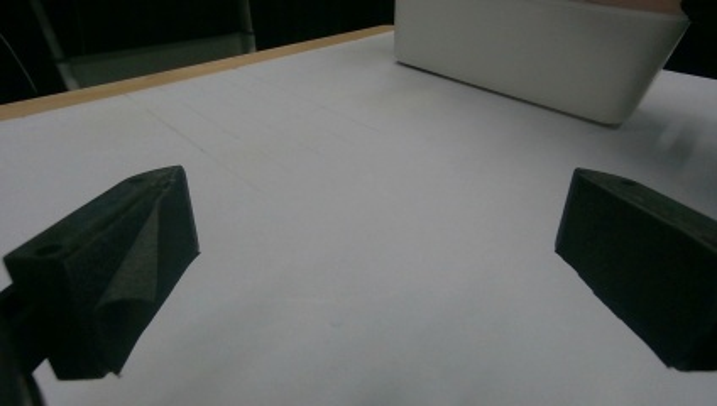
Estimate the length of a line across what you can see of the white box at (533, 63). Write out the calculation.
True size ≈ 25.3 cm
Endpoints: (401, 63), (665, 63)
Size in pixels = 665 - 401 = 264 px
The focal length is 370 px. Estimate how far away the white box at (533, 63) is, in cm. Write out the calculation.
Distance = focal length · true size / size in pixels = 370 · 25.3 / 264 = 35.5 cm
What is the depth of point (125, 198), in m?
0.068
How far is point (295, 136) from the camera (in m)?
0.301
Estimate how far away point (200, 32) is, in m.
1.670
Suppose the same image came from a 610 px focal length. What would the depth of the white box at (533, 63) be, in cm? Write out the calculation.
Distance = focal length · true size / size in pixels = 610 · 25.3 / 264 = 58.5 cm
